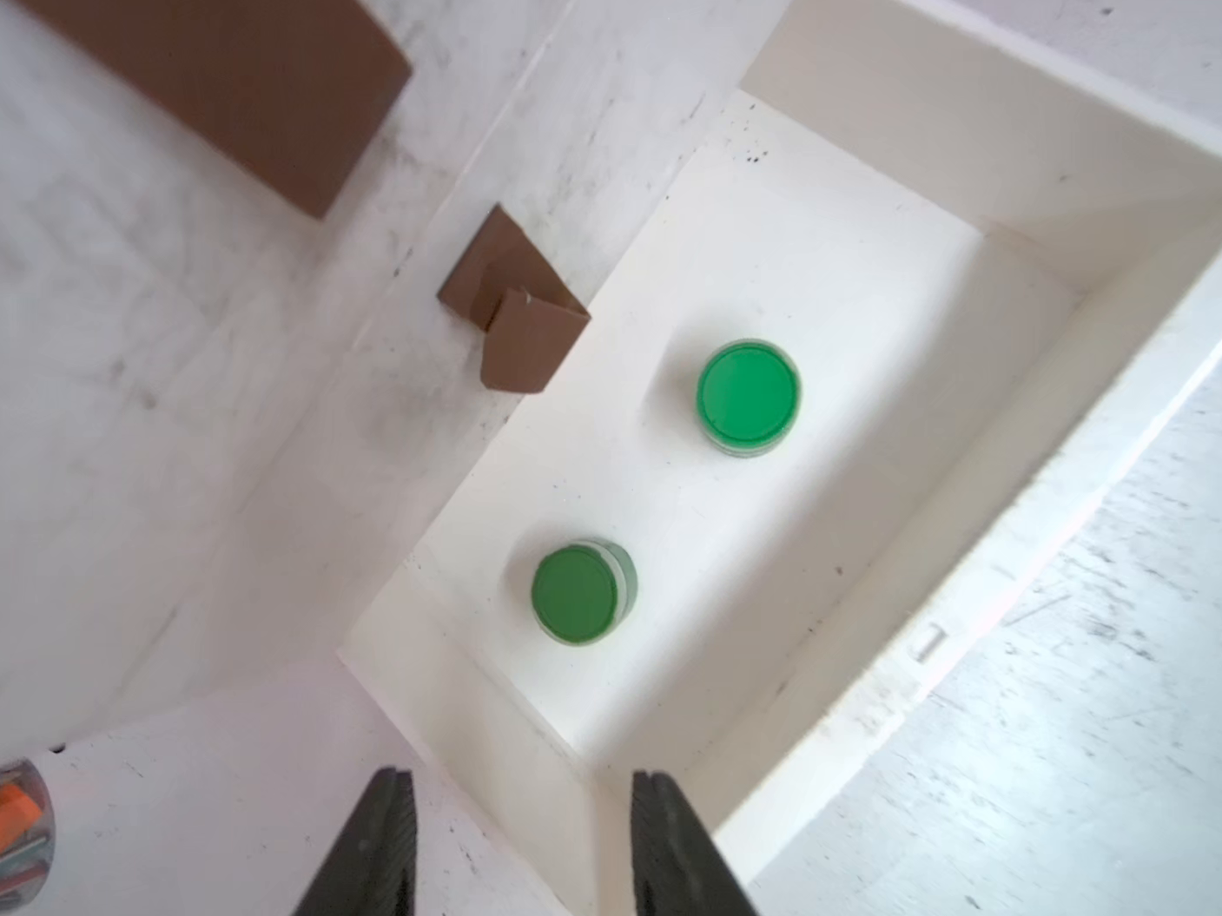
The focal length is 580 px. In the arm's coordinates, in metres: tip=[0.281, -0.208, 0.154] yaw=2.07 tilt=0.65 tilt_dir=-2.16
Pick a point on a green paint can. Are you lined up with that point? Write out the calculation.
Green paint can: at (587, 574)
Where the gripper would land if lowered vertically: (660, 646)
Offset right in the image ≈ -0.021 m
Offset up in the image ≈ 0.028 m
Image right, in the arm's axes = (cos(yaw), sin(yaw)) = (cos(2.07), sin(2.07)) = (-0.479, 0.878)
Image up, in the arm's axes = (-sin(yaw), cos(yaw)) = (-0.878, -0.479)
Move = offset right × image right + offset up × image up = -0.021 × (-0.479, 0.878) + 0.028 × (-0.878, -0.479) = (-0.015, -0.032) m
New position = tip + move = (0.281, -0.208) + (-0.015, -0.032) = (0.266, -0.240) m
Distance to move = √((-0.015)² + (-0.032)²) = 0.035 m
Lined up (within 0.02 m)? 0.035 ≥ 0.02, so no
